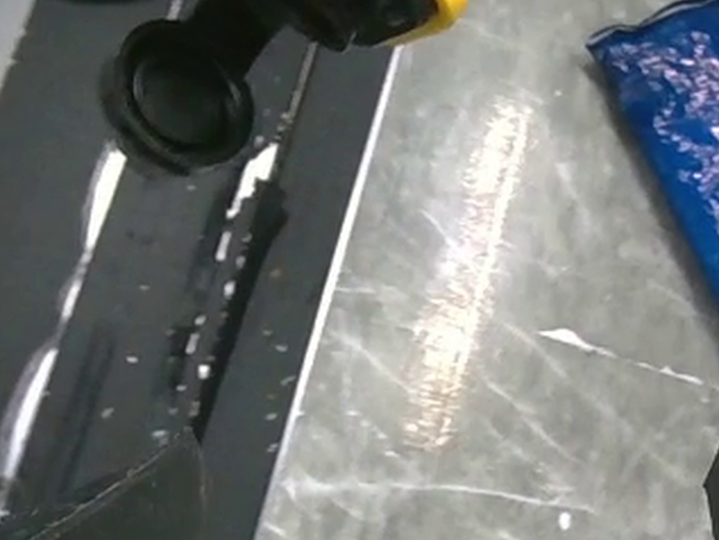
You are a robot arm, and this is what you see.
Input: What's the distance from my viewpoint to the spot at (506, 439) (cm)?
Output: Estimated at 40.7cm.
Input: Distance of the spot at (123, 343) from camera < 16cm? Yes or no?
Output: no
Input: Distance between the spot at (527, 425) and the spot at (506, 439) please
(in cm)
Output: Around 1.2cm, point to point.
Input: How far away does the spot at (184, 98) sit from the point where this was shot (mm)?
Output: 137mm from the camera.
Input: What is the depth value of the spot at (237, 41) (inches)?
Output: Roughly 5.7in.
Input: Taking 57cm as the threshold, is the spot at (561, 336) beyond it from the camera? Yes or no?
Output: no
